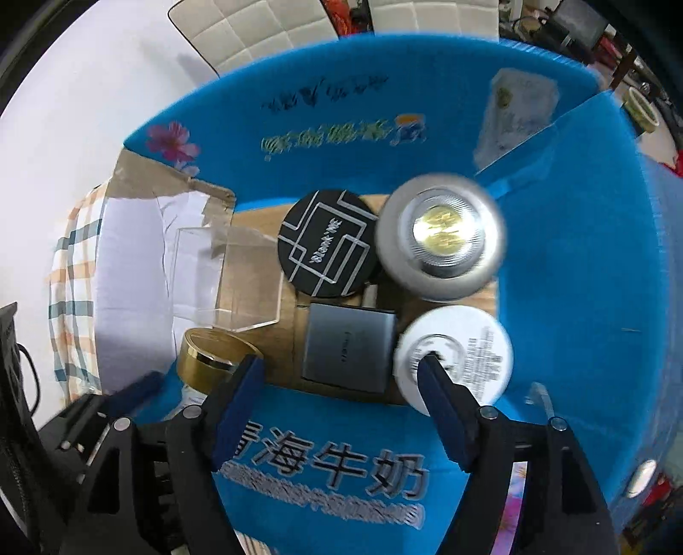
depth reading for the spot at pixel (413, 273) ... 11.4 cm.
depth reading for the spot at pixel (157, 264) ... 17.2 cm.
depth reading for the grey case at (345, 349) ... 14.8 cm.
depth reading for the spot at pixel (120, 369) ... 14.2 cm.
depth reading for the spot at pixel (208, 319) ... 20.3 cm.
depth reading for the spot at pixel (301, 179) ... 16.9 cm.
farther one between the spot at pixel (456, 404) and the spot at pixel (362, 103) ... The spot at pixel (362, 103).
